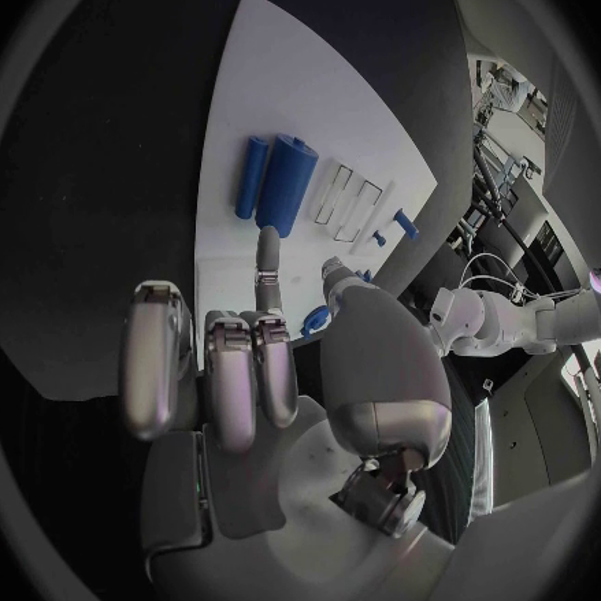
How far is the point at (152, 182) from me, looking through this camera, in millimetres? 93
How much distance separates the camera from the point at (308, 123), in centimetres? 11.8
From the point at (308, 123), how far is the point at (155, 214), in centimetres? 13.1
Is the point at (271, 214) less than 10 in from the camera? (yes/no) Yes
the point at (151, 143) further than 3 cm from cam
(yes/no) Yes
